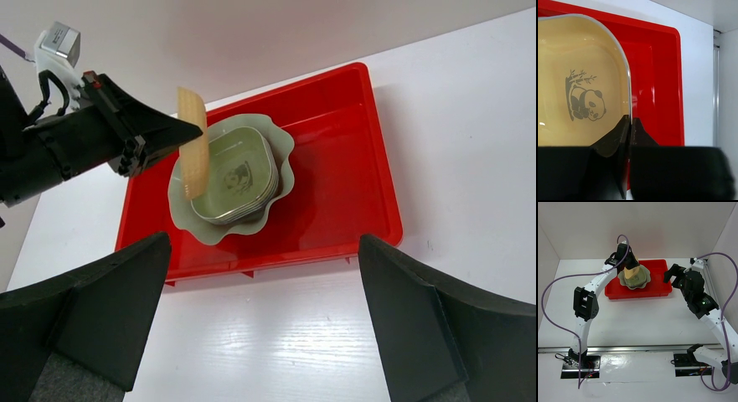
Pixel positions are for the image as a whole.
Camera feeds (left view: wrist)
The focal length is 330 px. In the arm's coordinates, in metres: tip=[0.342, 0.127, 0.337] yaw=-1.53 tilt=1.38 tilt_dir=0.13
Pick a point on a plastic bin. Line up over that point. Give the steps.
Plastic bin: pixel (381, 167)
Where the gripper would land: (378, 324)
Error right in the image: about 0.041 m
Error up in the image: about 0.170 m
Image right, in the arm's axes = (cos(yaw), sin(yaw)) = (cos(-1.53), sin(-1.53)) = (0.041, -0.999)
Image up, in the arm's axes = (-sin(yaw), cos(yaw)) = (0.999, 0.041)
Move = error right * image right + error up * image up = 0.041 * (0.041, -0.999) + 0.170 * (0.999, 0.041) = (0.172, -0.034) m
Goal = tip + move = (0.342, 0.127) + (0.172, -0.034) = (0.514, 0.093) m
Distance to move = sqrt(0.172^2 + (-0.034)^2) = 0.175 m
Lined up before the move (within 0.02 m)? 0.175 >= 0.02, so no
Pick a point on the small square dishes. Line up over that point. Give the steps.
Small square dishes: pixel (239, 176)
Where the gripper would land: (378, 324)
Error right in the image: about -0.183 m
Error up in the image: about 0.234 m
Image right, in the arm's axes = (cos(yaw), sin(yaw)) = (cos(-1.53), sin(-1.53)) = (0.041, -0.999)
Image up, in the arm's axes = (-sin(yaw), cos(yaw)) = (0.999, 0.041)
Move = error right * image right + error up * image up = -0.183 * (0.041, -0.999) + 0.234 * (0.999, 0.041) = (0.226, 0.192) m
Goal = tip + move = (0.342, 0.127) + (0.226, 0.192) = (0.568, 0.319) m
Distance to move = sqrt(0.226^2 + 0.192^2) = 0.297 m
Lined up before the move (within 0.02 m)? 0.297 >= 0.02, so no
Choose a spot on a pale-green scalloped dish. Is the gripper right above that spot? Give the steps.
Pale-green scalloped dish: pixel (285, 151)
Where the gripper would land: (378, 324)
Error right in the image: about -0.092 m
Error up in the image: about 0.243 m
Image right, in the arm's axes = (cos(yaw), sin(yaw)) = (cos(-1.53), sin(-1.53)) = (0.041, -0.999)
Image up, in the arm's axes = (-sin(yaw), cos(yaw)) = (0.999, 0.041)
Move = error right * image right + error up * image up = -0.092 * (0.041, -0.999) + 0.243 * (0.999, 0.041) = (0.239, 0.102) m
Goal = tip + move = (0.342, 0.127) + (0.239, 0.102) = (0.581, 0.229) m
Distance to move = sqrt(0.239^2 + 0.102^2) = 0.260 m
Lined up (within 0.02 m)? 0.260 >= 0.02, so no
